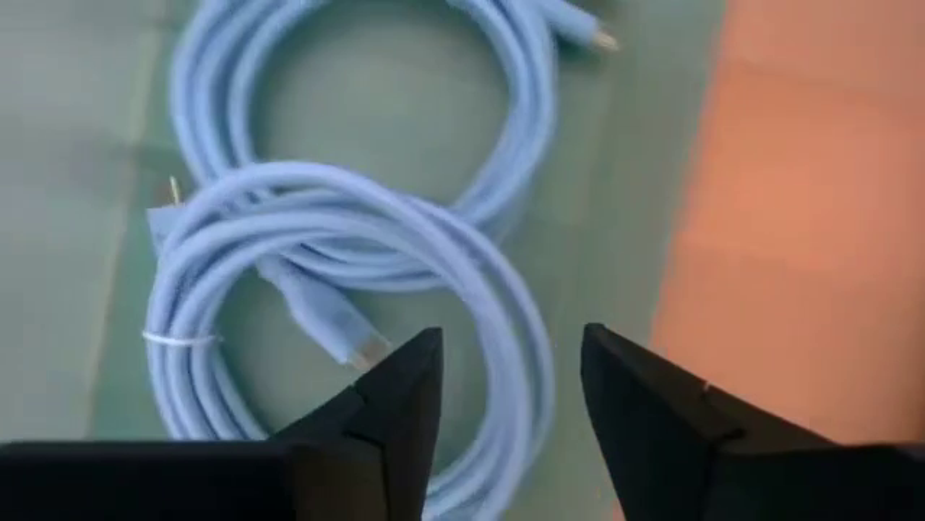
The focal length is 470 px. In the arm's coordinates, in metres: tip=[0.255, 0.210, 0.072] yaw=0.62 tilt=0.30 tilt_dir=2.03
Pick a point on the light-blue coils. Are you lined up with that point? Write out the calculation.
Light-blue coils: at (347, 248)
Going straight down, the gripper lands at: (487, 309)
Gap right in the image ≈ -0.050 m
Gap up in the image ≈ 0.020 m
Image right, in the arm's axes = (cos(yaw), sin(yaw)) = (cos(0.62), sin(0.62)) = (0.814, 0.581)
Image up, in the arm's axes = (-sin(yaw), cos(yaw)) = (-0.581, 0.814)
Move = gap right · image right + gap up · image up = -0.050 · (0.814, 0.581) + 0.020 · (-0.581, 0.814) = (-0.052, -0.013) m
New position = tip + move = (0.255, 0.210) + (-0.052, -0.013) = (0.203, 0.197) m
Length of the move = √((-0.052)² + (-0.013)²) = 0.054 m
Lined up (within 0.02 m)? 0.054 ≥ 0.02, so no
